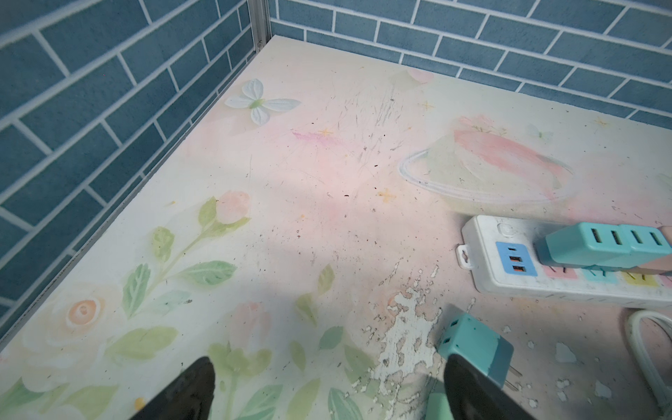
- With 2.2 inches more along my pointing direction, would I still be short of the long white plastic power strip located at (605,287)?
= yes
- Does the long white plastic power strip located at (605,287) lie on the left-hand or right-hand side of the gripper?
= right
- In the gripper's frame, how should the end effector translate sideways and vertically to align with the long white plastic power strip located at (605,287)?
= 11.2 inches right, then 2.6 inches down
